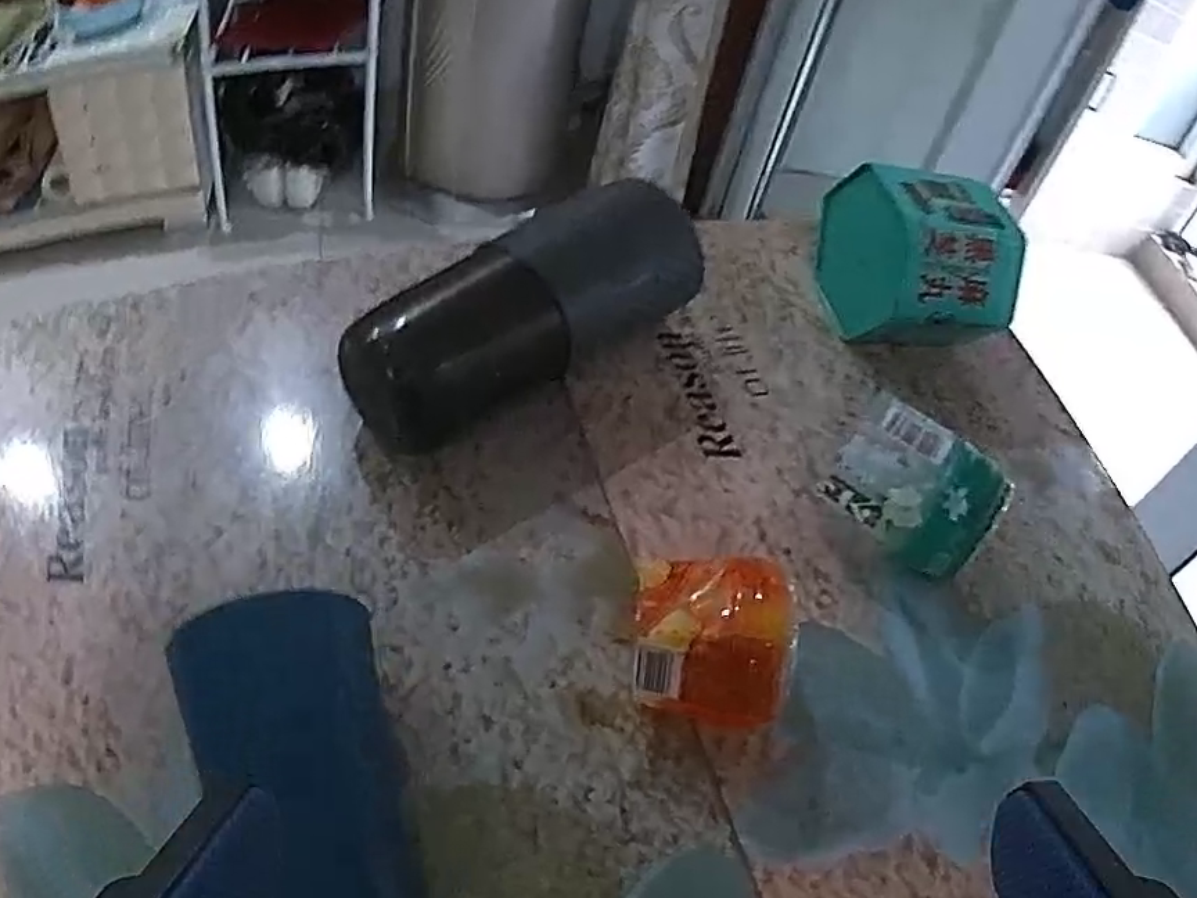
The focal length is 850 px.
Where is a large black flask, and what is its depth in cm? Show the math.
Pixel: (524, 311)
Opposite edges: (481, 244), (561, 380)
Span in pixels = sqrt((561 - 481)**2 + (380 - 244)**2) = 158 px
True span ~ 7.3 cm
Depth = focal length * true span / span in pixels = 850 * 7.3 / 158 = 39.3 cm
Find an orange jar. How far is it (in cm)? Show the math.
Pixel: (718, 643)
Opposite edges: (713, 557), (713, 732)
Span in pixels = 732 - 557 = 175 px
True span ~ 6.5 cm
Depth = focal length * true span / span in pixels = 850 * 6.5 / 175 = 31.6 cm
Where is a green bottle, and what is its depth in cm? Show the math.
Pixel: (926, 491)
Opposite edges: (848, 440), (981, 538)
Span in pixels = sqrt((981 - 848)**2 + (538 - 440)**2) = 165 px
True span ~ 7.6 cm
Depth = focal length * true span / span in pixels = 850 * 7.6 / 165 = 39.2 cm
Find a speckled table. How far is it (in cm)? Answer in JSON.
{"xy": [539, 412], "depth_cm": 41.3}
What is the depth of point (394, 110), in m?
1.50
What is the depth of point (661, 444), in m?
0.42
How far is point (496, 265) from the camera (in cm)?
36.0
